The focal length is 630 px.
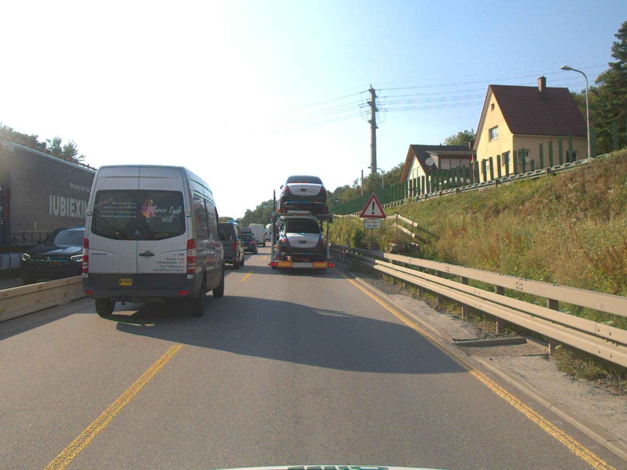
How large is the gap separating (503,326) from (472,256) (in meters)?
10.1

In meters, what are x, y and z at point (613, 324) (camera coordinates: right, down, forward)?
(3.22, 0.92, 6.85)

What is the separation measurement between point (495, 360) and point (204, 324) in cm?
518

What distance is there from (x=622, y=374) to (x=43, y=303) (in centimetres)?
1026

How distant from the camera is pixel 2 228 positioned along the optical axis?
18874 millimetres

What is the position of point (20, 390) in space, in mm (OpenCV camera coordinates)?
(-2864, 1450, 6153)

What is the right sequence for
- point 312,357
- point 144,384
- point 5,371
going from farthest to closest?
1. point 312,357
2. point 5,371
3. point 144,384

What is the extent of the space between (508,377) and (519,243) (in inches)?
470

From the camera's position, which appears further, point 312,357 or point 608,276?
point 608,276

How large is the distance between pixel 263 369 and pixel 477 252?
14.2 metres

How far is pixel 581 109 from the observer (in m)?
67.5

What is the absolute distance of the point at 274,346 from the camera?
344 inches

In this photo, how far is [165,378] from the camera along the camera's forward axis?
6.66 meters

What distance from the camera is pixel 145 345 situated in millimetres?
8656

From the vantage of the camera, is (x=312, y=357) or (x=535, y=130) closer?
(x=312, y=357)

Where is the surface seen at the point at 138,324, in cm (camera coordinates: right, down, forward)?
(-297, 145, 1074)

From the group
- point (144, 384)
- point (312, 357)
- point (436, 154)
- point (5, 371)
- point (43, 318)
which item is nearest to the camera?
point (144, 384)

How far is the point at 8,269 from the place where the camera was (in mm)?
19398

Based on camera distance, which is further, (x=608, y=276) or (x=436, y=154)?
(x=436, y=154)

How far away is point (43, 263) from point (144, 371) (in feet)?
40.3

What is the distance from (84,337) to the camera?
928cm

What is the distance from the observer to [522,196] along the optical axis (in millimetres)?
29188

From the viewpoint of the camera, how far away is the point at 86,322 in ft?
35.5
